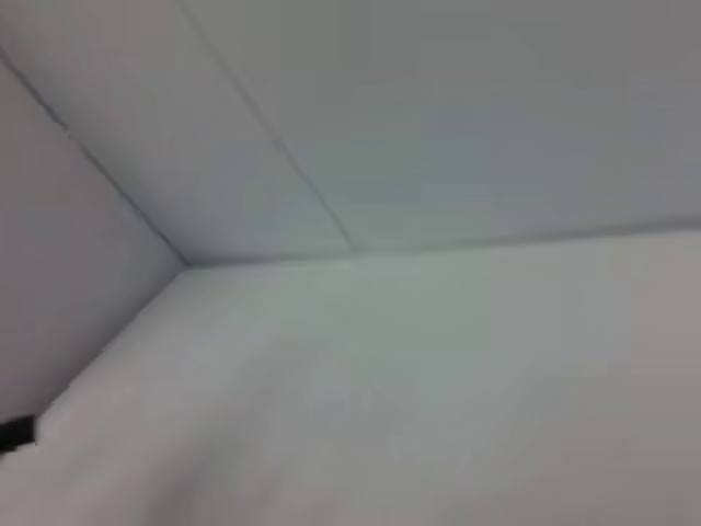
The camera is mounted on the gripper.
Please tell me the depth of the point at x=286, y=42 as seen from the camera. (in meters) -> 0.475
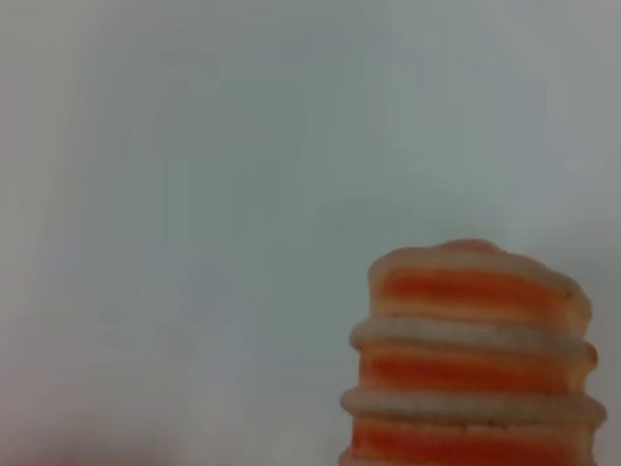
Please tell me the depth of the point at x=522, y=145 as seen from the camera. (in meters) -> 0.267
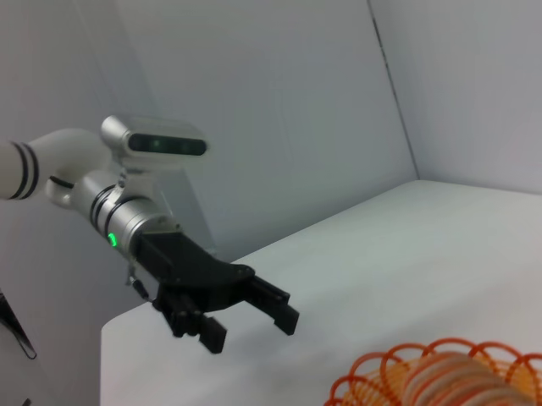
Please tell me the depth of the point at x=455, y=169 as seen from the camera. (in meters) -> 0.690
